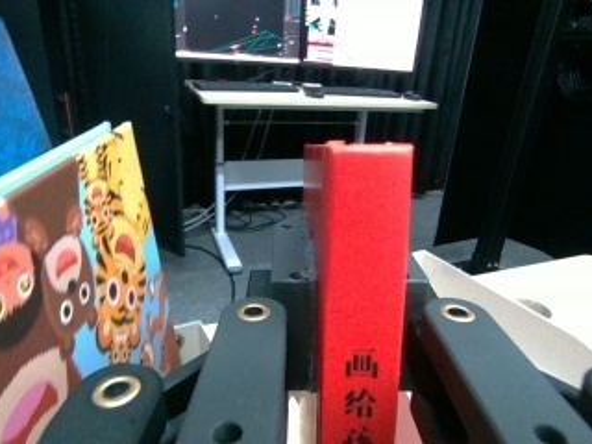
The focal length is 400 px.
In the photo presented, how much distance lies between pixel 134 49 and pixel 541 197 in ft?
5.482

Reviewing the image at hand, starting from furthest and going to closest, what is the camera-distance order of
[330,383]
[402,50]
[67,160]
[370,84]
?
[370,84], [402,50], [67,160], [330,383]

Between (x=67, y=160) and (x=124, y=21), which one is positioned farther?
(x=124, y=21)

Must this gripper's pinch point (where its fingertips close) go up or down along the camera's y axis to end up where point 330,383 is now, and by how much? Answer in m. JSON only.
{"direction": "down", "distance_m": 0.019}

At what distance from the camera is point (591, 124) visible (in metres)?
1.421

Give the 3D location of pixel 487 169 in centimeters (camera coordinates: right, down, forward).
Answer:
(80.2, -22.1, 167.7)

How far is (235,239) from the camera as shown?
6.914 ft

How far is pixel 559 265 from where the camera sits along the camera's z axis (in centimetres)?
62.3

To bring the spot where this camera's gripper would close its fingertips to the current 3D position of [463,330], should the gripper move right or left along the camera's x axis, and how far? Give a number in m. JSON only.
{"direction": "right", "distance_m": 0.019}

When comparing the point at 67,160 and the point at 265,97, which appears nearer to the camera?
the point at 67,160

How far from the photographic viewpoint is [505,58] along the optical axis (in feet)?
4.946

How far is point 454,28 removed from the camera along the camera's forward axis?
8.347 ft

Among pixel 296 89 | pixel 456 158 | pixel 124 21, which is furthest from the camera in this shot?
pixel 296 89

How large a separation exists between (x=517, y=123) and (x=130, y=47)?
1.517m

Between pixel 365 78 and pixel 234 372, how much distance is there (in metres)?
2.465

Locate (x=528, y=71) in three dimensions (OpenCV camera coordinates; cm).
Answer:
(89.0, -57.8, 152.9)

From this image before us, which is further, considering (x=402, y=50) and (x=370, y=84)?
(x=370, y=84)

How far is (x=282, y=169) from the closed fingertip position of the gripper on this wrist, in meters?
2.015

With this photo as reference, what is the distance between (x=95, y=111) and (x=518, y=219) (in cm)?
182.2

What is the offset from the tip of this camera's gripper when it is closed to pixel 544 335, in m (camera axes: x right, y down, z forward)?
(0.112, 0.048, 0.080)

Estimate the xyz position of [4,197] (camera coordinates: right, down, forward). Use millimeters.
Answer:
(-60, -5, 82)

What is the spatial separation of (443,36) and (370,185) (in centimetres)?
289.0

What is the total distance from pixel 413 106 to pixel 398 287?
74.55 inches

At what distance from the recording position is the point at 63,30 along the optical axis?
1501mm

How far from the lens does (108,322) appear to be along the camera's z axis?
0.398 feet

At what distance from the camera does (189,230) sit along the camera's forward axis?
213.4 centimetres

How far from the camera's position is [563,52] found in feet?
5.049
